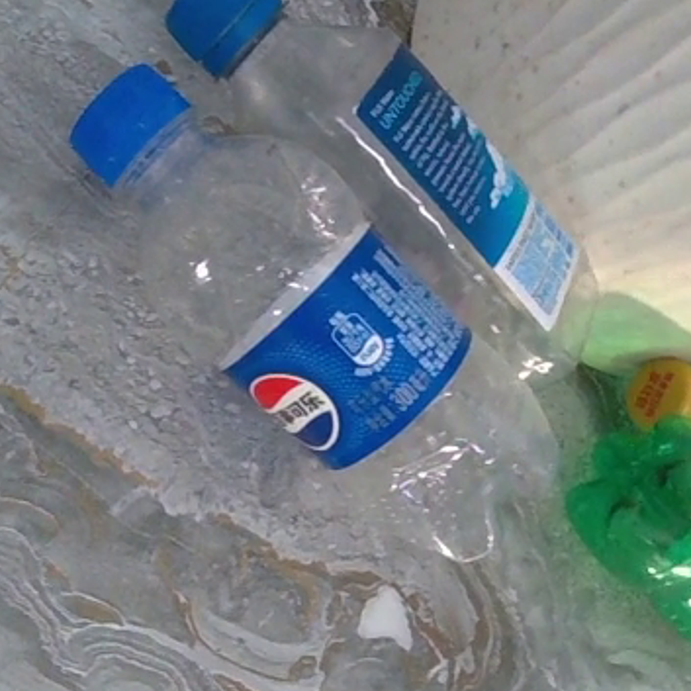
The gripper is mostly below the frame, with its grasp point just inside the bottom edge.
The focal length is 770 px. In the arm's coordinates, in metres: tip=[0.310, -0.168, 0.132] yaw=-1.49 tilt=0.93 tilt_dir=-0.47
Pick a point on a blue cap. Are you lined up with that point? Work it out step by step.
Blue cap: at (226, 6)
Going straight down, the gripper lands at: (42, 652)
Error right in the image: about 0.019 m
Error up in the image: about 0.167 m
Image right, in the arm's axes = (cos(yaw), sin(yaw)) = (cos(-1.49), sin(-1.49)) = (0.081, -0.997)
Image up, in the arm's axes = (-sin(yaw), cos(yaw)) = (0.997, 0.081)
Move = error right * image right + error up * image up = 0.019 * (0.081, -0.997) + 0.167 * (0.997, 0.081) = (0.168, -0.005) m
Goal = tip + move = (0.310, -0.168) + (0.168, -0.005) = (0.478, -0.173) m
Length of the move = sqrt(0.168^2 + (-0.005)^2) = 0.168 m
Lined up (within 0.02 m)? 0.168 >= 0.02, so no
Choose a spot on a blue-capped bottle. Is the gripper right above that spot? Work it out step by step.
Blue-capped bottle: at (286, 294)
Going straight down, the gripper lands at: (42, 652)
Error right in the image: about 0.036 m
Error up in the image: about 0.083 m
Image right, in the arm's axes = (cos(yaw), sin(yaw)) = (cos(-1.49), sin(-1.49)) = (0.081, -0.997)
Image up, in the arm's axes = (-sin(yaw), cos(yaw)) = (0.997, 0.081)
Move = error right * image right + error up * image up = 0.036 * (0.081, -0.997) + 0.083 * (0.997, 0.081) = (0.086, -0.029) m
Goal = tip + move = (0.310, -0.168) + (0.086, -0.029) = (0.396, -0.197) m
Length of the move = sqrt(0.086^2 + (-0.029)^2) = 0.091 m
Lined up (within 0.02 m)? 0.091 >= 0.02, so no
